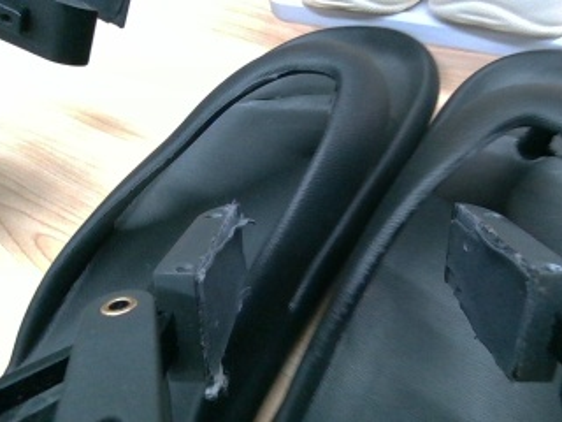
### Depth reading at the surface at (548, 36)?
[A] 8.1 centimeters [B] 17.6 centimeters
B

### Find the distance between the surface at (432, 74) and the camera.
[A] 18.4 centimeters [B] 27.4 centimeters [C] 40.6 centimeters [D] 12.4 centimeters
A

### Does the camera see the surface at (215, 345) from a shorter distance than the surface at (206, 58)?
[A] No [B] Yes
B

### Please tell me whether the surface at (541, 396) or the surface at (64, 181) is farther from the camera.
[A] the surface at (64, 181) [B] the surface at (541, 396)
A

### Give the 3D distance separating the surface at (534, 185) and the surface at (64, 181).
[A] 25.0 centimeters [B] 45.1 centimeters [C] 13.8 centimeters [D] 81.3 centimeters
A

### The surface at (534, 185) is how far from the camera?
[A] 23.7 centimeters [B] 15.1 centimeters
B

